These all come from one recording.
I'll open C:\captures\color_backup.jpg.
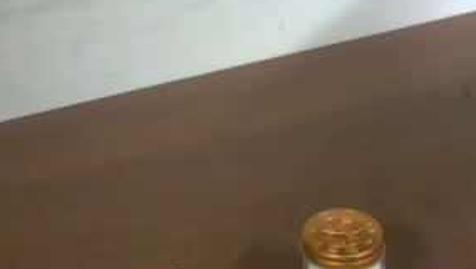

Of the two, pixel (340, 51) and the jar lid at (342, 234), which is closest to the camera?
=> jar lid at (342, 234)
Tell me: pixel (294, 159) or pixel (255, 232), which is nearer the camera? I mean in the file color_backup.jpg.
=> pixel (255, 232)
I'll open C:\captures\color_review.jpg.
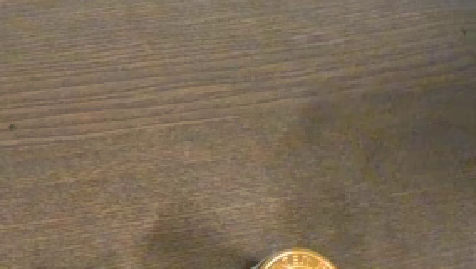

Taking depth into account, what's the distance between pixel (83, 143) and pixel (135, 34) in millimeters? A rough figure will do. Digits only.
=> 82
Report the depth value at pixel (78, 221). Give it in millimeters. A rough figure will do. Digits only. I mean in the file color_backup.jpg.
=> 418
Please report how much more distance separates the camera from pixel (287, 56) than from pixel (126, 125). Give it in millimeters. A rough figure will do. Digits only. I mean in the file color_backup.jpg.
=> 90
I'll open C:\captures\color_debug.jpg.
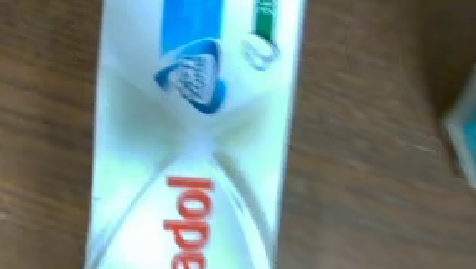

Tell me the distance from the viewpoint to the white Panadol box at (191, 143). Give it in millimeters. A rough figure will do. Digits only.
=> 134
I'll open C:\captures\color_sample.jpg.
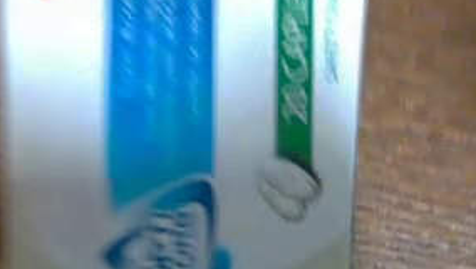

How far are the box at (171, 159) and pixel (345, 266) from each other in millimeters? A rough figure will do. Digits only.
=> 29
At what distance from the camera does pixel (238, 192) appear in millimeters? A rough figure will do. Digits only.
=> 75
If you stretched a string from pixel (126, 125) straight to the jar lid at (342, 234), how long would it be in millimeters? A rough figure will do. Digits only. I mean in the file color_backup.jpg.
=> 317
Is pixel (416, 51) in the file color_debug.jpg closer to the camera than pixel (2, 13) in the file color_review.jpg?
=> Yes
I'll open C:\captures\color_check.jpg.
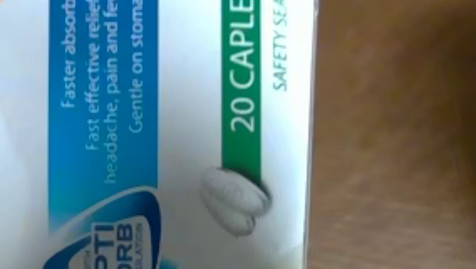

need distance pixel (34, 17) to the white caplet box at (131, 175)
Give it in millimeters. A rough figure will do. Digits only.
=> 24
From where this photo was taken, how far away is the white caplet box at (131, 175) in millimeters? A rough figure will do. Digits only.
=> 70
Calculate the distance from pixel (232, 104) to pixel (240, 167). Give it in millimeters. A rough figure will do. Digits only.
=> 8
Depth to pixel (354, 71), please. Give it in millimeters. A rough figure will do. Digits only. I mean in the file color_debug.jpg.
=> 179
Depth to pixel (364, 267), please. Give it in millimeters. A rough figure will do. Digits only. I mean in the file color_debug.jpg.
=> 182
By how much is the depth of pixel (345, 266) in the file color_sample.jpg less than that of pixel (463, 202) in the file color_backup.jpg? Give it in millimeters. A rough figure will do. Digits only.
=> 304
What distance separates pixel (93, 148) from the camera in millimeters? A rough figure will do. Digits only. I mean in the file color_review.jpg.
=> 299
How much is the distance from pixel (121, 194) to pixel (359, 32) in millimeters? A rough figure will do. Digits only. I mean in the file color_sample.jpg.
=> 40
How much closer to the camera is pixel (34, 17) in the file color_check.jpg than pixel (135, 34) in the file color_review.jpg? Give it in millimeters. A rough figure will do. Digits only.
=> 271
